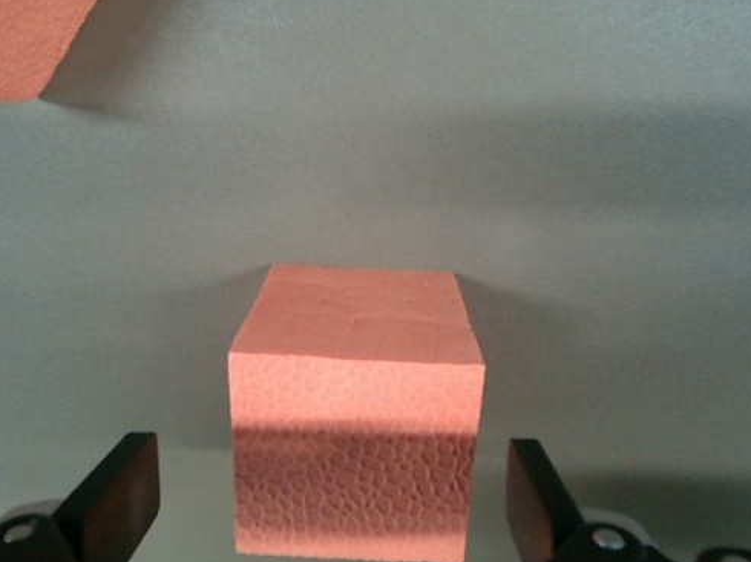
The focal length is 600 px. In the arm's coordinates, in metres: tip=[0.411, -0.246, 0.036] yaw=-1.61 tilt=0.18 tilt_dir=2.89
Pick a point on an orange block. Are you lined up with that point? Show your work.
Orange block: at (356, 423)
Where the gripper would land: (333, 468)
Error right in the image ≈ 0.008 m
Error up in the image ≈ 0.026 m
Image right, in the arm's axes = (cos(yaw), sin(yaw)) = (cos(-1.61), sin(-1.61)) = (-0.039, -0.999)
Image up, in the arm's axes = (-sin(yaw), cos(yaw)) = (0.999, -0.039)
Move = error right × image right + error up × image up = 0.008 × (-0.039, -0.999) + 0.026 × (0.999, -0.039) = (0.026, -0.009) m
New position = tip + move = (0.411, -0.246) + (0.026, -0.009) = (0.437, -0.255) m
Length of the move = √(0.026² + (-0.009)²) = 0.028 m
Lined up (within 0.02 m)? 0.028 ≥ 0.02, so no
